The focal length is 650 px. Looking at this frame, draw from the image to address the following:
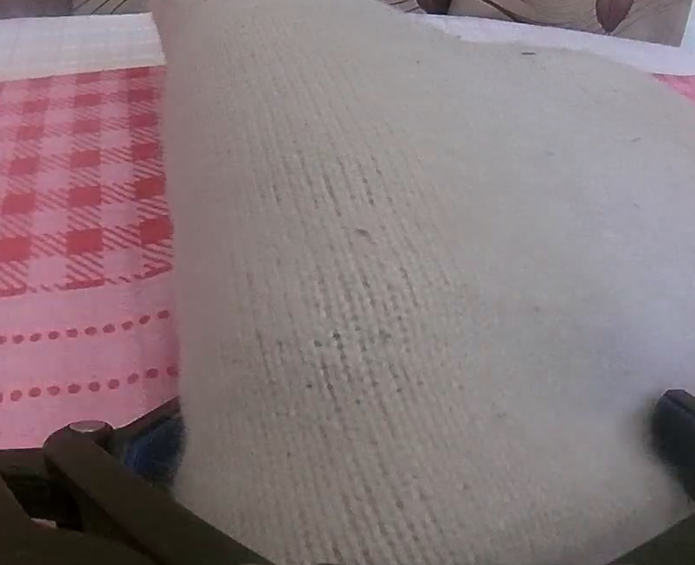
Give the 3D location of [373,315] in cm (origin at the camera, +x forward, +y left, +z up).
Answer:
(11.9, -0.5, -0.6)

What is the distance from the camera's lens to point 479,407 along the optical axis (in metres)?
0.112

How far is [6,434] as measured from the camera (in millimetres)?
147

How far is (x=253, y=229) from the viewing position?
0.410 feet

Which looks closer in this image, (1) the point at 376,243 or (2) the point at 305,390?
(2) the point at 305,390

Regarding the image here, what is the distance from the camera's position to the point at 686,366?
141mm

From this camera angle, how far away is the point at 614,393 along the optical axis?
125 mm

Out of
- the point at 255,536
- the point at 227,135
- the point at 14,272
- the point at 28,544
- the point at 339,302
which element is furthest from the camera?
the point at 14,272

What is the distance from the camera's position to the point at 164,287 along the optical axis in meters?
0.192

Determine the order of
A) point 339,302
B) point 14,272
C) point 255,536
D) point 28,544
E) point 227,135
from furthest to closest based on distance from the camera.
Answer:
1. point 14,272
2. point 227,135
3. point 339,302
4. point 255,536
5. point 28,544

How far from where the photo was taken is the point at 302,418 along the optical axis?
10.5cm

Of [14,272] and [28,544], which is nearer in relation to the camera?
[28,544]

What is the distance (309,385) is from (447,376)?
0.99 inches

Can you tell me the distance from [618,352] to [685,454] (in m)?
0.030

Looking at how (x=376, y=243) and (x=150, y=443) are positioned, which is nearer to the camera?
(x=150, y=443)

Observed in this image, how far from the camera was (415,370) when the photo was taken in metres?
0.114

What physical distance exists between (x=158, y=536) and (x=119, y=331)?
4.50 inches

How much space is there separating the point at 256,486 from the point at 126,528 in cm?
2.9

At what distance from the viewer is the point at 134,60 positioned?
309mm

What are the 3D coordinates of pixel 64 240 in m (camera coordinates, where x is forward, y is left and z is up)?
(0.201, 0.096, 0.013)

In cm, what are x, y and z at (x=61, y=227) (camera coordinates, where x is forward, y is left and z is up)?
(20.5, 9.9, 1.7)

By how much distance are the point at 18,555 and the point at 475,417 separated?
7.8 cm
